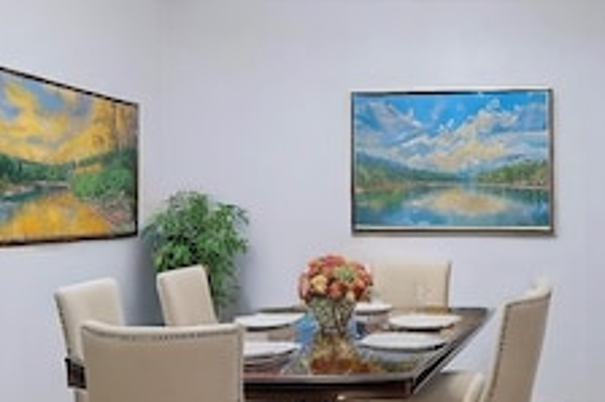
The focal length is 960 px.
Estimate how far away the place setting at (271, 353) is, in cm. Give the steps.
Edges: (242, 346), (300, 348)
True span ~ 17.6 cm
Apparent span = sqrt((300 - 242)**2 + (348 - 346)**2) = 58 px
Depth = focal length * true span / apparent span = 960 * 17.6 / 58 = 291.3 cm
